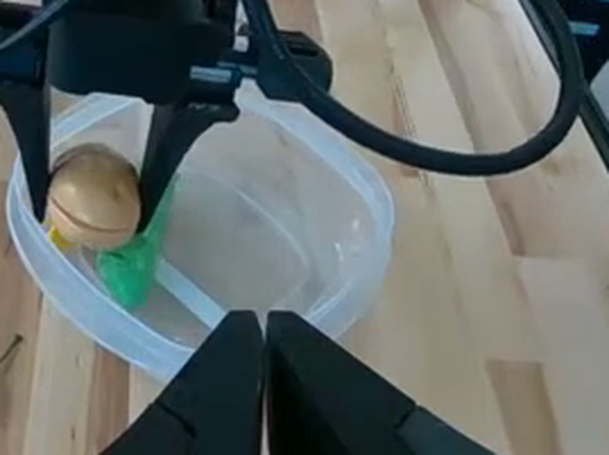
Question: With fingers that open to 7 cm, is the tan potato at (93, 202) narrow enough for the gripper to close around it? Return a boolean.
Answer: true

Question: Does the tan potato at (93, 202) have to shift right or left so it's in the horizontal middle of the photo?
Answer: right

